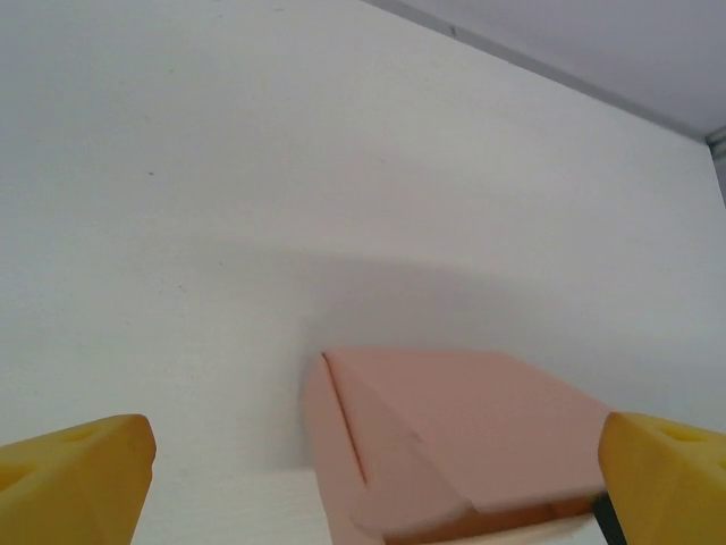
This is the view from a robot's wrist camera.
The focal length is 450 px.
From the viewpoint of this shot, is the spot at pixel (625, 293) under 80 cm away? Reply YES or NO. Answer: YES
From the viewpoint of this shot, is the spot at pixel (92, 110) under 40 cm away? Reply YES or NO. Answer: YES
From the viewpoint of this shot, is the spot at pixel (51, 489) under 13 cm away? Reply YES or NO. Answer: YES
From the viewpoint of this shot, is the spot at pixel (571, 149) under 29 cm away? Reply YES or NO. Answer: NO
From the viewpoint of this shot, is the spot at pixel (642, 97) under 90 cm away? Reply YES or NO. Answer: YES
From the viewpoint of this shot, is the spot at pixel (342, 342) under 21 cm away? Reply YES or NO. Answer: NO
